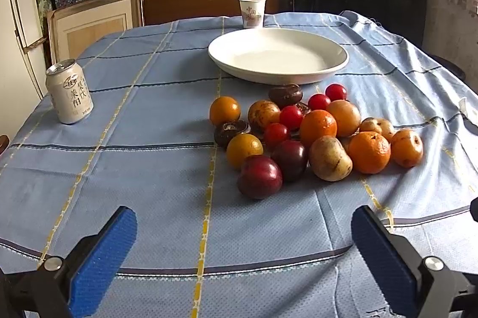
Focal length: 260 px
Q: Is the dark red plum near (x=260, y=176) small enough across to fit a 2 cm opening?
A: No
Q: In this picture, how far from the camera is the dark red plum near (x=260, y=176)? No need to be exact.
A: 22 cm
Q: Tell me which of the can near (x=70, y=92) and the paper cup near (x=253, y=12) sits nearer to the lens.
A: The can
